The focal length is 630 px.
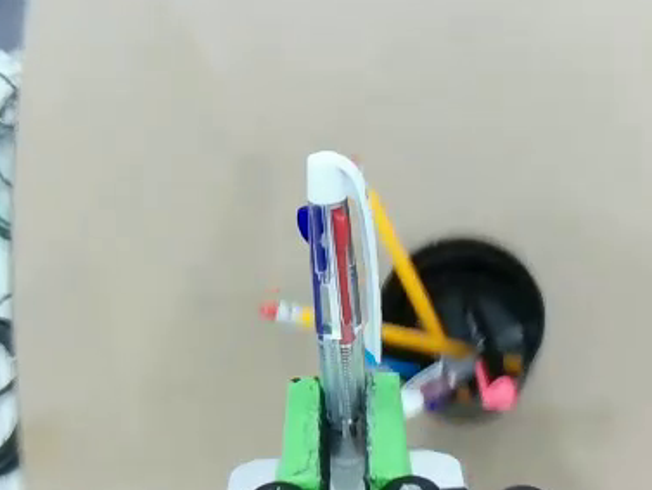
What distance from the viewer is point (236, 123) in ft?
1.559

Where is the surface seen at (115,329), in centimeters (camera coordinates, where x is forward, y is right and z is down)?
(44.1, -15.6, 6.1)

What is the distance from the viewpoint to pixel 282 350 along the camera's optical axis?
1.335 feet

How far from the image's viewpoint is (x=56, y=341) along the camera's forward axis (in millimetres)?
451

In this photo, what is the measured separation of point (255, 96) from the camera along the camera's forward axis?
0.480 meters

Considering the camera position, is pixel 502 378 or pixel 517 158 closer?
pixel 502 378

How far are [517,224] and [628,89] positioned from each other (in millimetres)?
137

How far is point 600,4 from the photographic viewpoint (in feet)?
1.428

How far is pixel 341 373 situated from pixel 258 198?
1.080 feet

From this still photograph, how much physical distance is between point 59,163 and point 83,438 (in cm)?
23.7

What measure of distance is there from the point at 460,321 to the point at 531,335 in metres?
0.035

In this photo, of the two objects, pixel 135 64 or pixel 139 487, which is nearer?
pixel 139 487

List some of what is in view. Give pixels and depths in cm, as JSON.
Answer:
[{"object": "holder", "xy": [486, 305], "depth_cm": 29.9}]

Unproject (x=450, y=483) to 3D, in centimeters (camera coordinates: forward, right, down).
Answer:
(10.8, 2.3, 4.4)

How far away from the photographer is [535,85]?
0.426 metres

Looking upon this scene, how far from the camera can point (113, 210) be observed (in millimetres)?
477

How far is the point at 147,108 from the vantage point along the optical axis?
50.3 centimetres

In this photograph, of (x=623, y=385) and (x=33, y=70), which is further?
(x=33, y=70)
